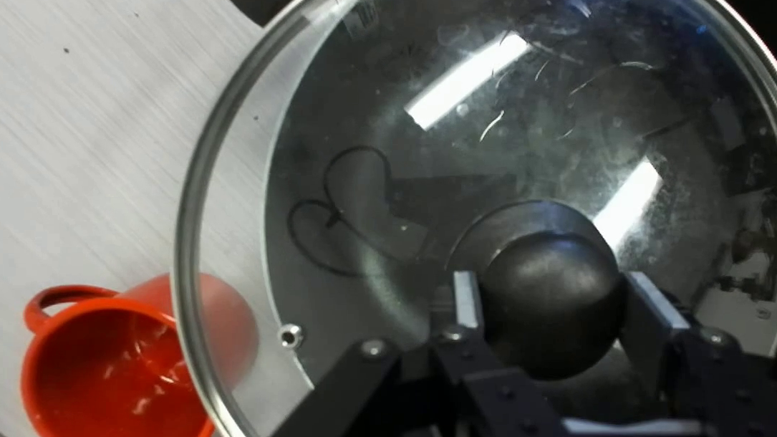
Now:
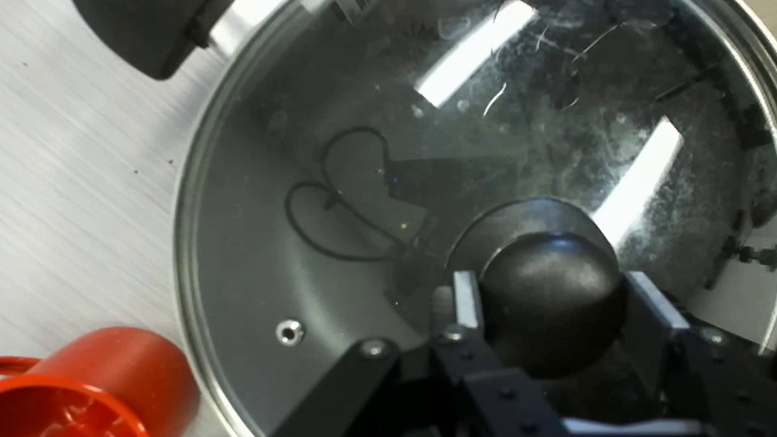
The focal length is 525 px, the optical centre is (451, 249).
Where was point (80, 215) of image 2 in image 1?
[169, 161]
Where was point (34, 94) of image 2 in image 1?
[141, 43]
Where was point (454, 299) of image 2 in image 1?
moved
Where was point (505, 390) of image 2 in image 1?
on the gripper
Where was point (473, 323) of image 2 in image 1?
moved
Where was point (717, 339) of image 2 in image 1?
on the gripper
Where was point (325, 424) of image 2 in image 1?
on the gripper
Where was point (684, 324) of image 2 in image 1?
on the gripper
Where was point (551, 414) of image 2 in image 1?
on the gripper
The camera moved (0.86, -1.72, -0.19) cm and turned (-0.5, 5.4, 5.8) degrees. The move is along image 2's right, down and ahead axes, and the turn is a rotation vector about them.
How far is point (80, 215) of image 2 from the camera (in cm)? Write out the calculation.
Same point in image 1: (169, 161)
Lens distortion: small
Corrected for the turn = (169, 161) rotated by (0.5, -5.4, -5.8) degrees = (93, 184)
Disparity in y = 184 - 215 = -31 px
Pixels from centre = 184 - 249 = -65 px
Depth = (focal length · move down - pixels from centre · move ahead) / disparity = (525 · (-1.72) - (-65) · (-0.19)) / (-31) = (-903 - 12.35) / (-31) = -915.35 / (-31) = 29.5 cm
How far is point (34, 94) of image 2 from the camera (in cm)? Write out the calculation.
Same point in image 1: (141, 43)
Lens distortion: small
Corrected for the turn = (141, 43) rotated by (0.5, -5.4, -5.8) degrees = (47, 61)
Disparity in y = 61 - 94 = -33 px
Pixels from centre = 61 - 249 = -188 px
Depth = (focal length · move down - pixels from centre · move ahead) / disparity = (525 · (-1.72) - (-188) · (-0.19)) / (-33) = (-903 - 35.72) / (-33) = -938.72 / (-33) = 28.4 cm
